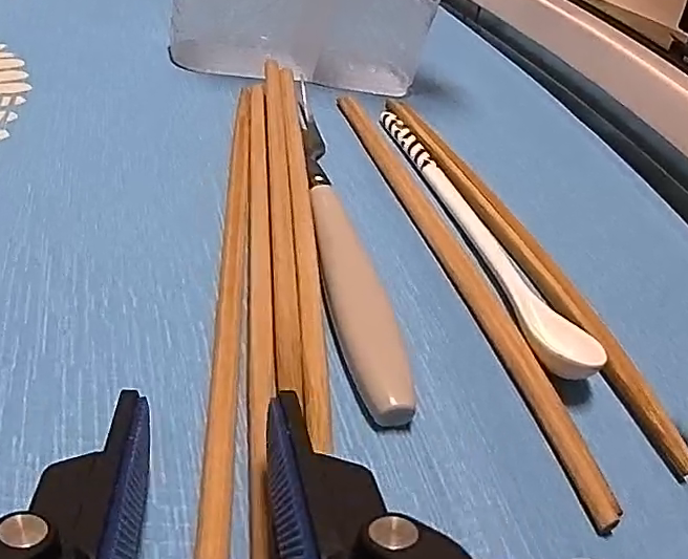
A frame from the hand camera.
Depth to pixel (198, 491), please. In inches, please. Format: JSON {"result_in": 5.1}
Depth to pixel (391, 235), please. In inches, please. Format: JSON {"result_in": 9.3}
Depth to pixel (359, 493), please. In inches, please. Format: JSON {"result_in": 3.7}
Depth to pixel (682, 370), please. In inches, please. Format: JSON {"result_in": 8.9}
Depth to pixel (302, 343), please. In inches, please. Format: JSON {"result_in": 6.6}
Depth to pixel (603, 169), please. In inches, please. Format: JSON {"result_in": 14.4}
